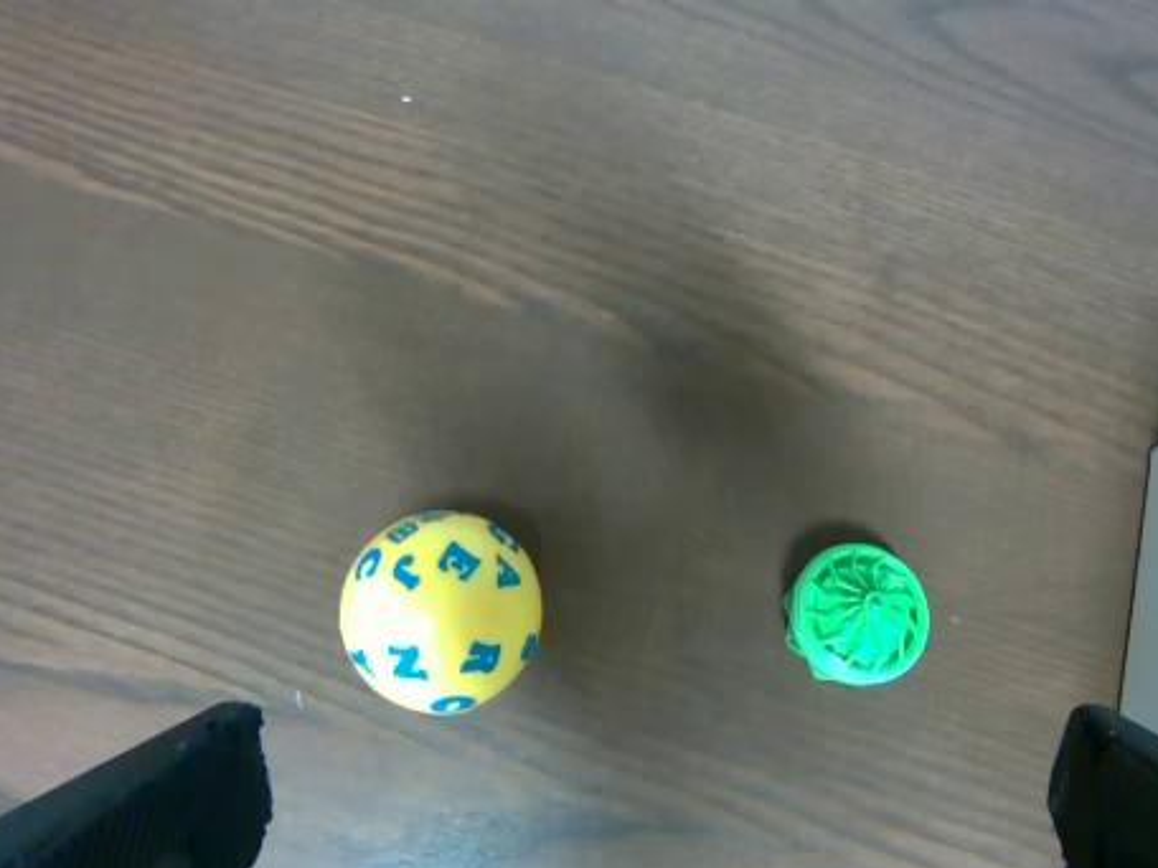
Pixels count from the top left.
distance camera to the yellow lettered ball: 10 inches
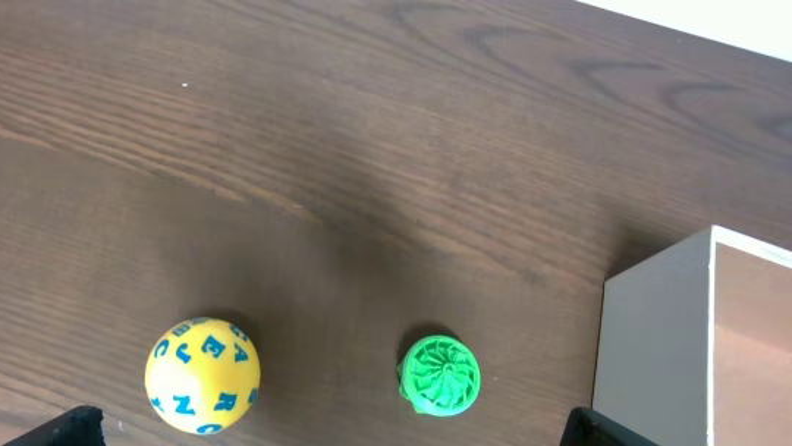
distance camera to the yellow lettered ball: 10 inches
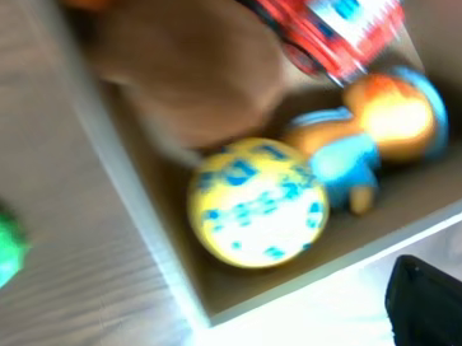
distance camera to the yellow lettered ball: 7 inches
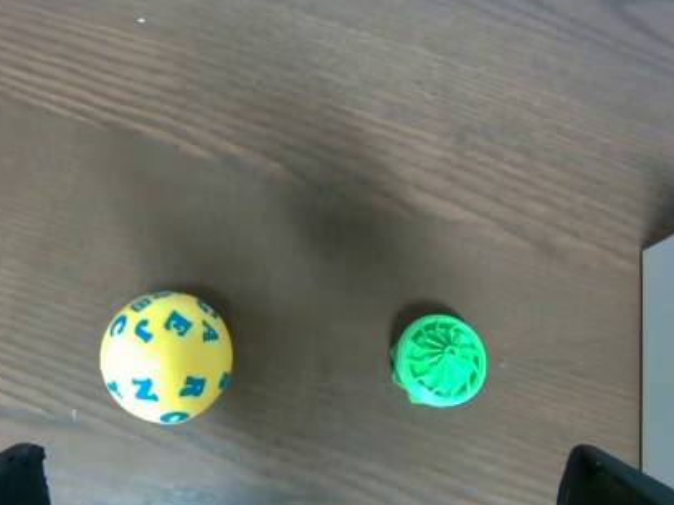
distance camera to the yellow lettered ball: 10 inches
